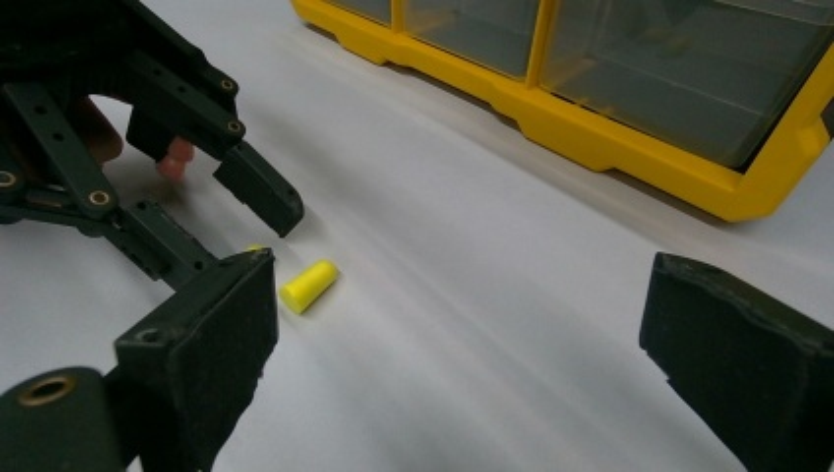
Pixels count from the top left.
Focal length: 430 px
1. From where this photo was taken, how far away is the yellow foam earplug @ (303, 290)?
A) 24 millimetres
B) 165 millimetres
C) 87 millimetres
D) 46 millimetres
B
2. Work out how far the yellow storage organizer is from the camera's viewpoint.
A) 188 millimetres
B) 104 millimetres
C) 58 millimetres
A
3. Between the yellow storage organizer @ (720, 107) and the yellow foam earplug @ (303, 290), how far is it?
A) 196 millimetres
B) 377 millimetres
A
